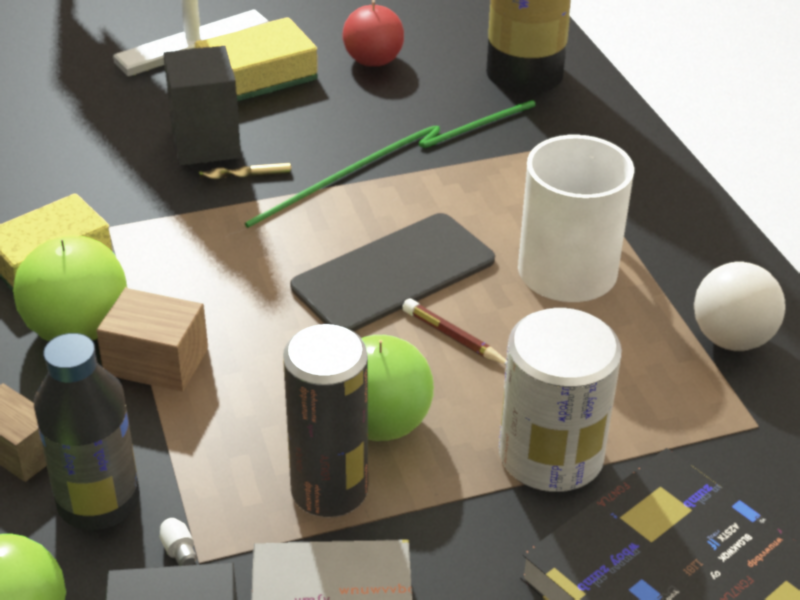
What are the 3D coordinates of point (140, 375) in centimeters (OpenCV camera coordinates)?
(-19.1, 5.6, 102.1)

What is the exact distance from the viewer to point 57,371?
33.33 inches

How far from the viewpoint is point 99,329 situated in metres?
1.002

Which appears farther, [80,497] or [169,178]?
[169,178]

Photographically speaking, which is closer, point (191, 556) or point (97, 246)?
point (191, 556)

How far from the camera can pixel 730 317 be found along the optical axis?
1021 millimetres

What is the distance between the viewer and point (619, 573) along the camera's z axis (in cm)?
87.3

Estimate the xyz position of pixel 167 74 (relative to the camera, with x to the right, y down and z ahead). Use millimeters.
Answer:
(-202, -195, 1200)

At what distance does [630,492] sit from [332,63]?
615 millimetres

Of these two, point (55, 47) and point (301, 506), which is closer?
point (301, 506)

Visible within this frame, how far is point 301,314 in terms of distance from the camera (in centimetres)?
108.7

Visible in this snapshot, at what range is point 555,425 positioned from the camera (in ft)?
2.969

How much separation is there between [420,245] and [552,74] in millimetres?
285

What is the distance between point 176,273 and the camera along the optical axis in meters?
1.122

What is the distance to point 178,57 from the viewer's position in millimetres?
1219

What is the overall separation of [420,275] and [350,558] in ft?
1.016

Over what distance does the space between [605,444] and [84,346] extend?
35.5 cm
